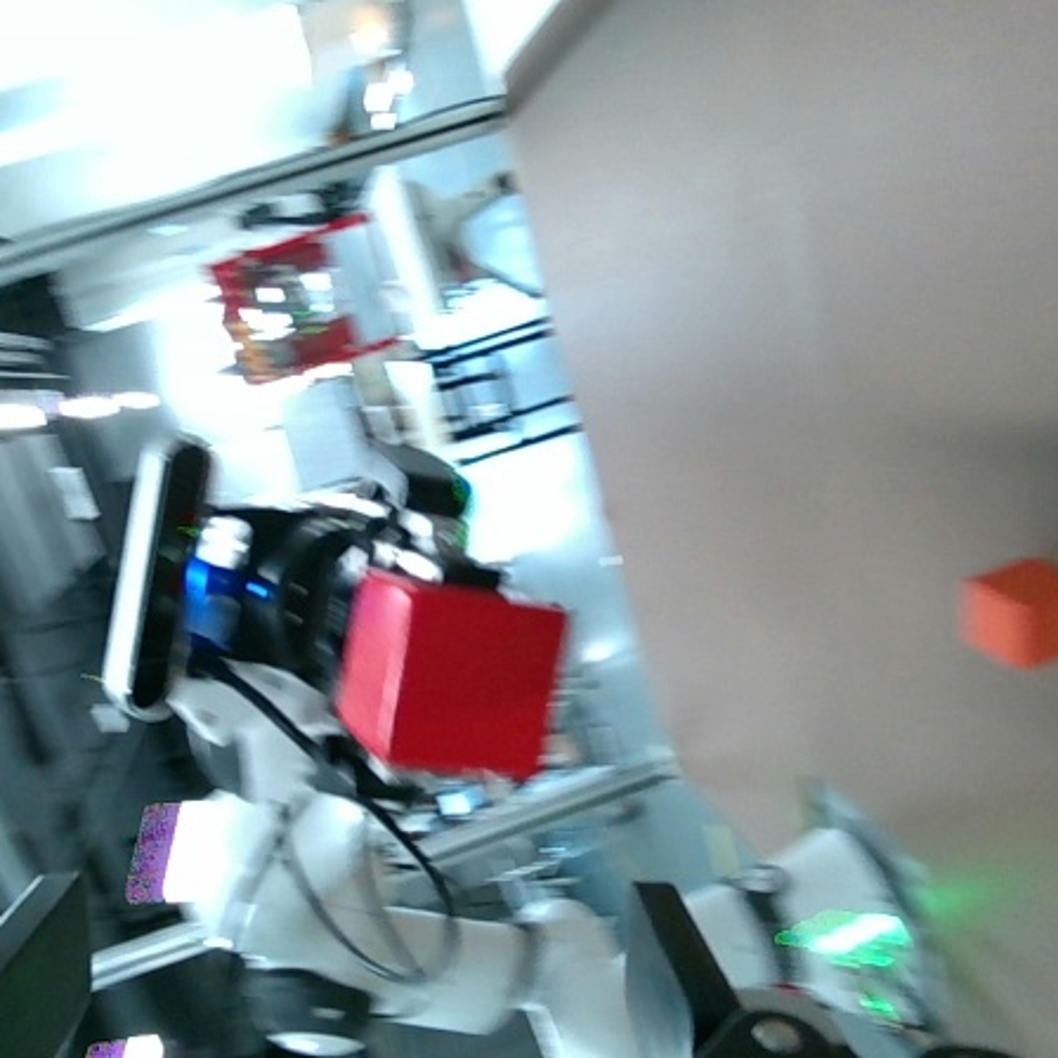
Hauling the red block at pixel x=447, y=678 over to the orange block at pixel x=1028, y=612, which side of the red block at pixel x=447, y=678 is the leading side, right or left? right
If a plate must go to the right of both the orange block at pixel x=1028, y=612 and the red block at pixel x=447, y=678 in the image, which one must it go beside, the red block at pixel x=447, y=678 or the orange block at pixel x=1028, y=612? the orange block
